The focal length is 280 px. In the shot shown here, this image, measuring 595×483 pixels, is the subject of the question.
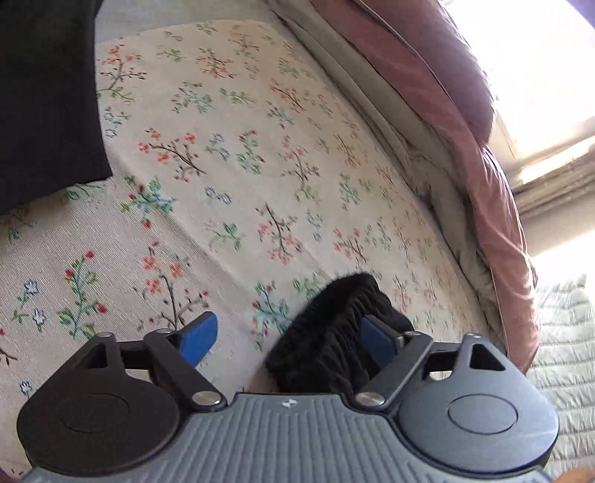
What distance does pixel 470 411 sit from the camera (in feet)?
0.158

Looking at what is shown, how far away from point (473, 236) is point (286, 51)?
548 millimetres

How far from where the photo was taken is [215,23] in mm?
266

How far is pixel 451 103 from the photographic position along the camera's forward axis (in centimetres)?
42.7

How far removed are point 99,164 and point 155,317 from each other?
9.9 cm

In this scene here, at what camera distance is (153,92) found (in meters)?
0.192

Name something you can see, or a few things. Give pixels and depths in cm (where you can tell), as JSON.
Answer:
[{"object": "pale quilted cover", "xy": [561, 352]}, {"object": "floral bedspread", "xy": [237, 156], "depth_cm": 23.5}, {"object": "pink duvet", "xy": [479, 156], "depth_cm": 44.5}]

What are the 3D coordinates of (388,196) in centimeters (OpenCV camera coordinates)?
(15.3, -8.9, 40.4)

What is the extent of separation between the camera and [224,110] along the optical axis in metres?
0.239

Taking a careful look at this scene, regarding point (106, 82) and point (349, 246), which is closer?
point (106, 82)

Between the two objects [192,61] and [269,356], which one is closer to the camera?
[269,356]

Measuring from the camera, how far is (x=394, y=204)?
1.354 ft

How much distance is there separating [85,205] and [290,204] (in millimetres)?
179

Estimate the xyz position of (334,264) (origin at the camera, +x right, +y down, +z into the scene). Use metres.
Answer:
(0.045, 0.011, 0.276)

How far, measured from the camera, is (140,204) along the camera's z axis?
165 mm

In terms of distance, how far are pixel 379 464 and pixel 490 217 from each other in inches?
25.15

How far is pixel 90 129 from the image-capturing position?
123 mm

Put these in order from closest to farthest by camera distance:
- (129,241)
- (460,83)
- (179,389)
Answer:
(179,389)
(129,241)
(460,83)
